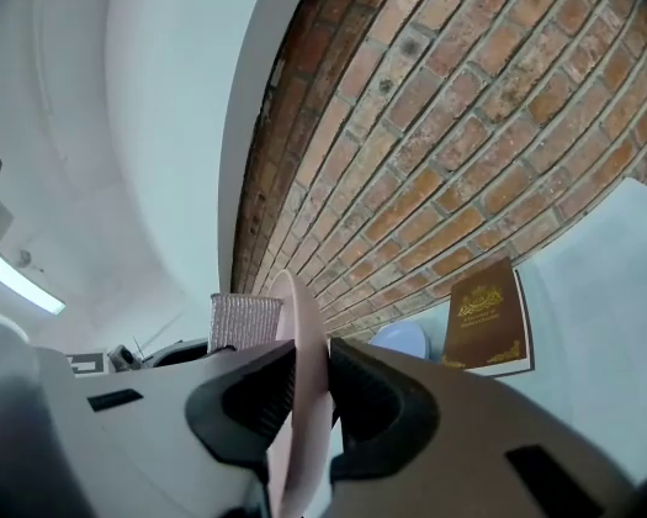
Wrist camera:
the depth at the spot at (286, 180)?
50.8 cm
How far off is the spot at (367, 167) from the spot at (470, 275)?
35.2 cm
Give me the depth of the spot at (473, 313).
30.0 cm
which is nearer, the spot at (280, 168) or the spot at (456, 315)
the spot at (456, 315)
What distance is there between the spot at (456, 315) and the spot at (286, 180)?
54.4 cm
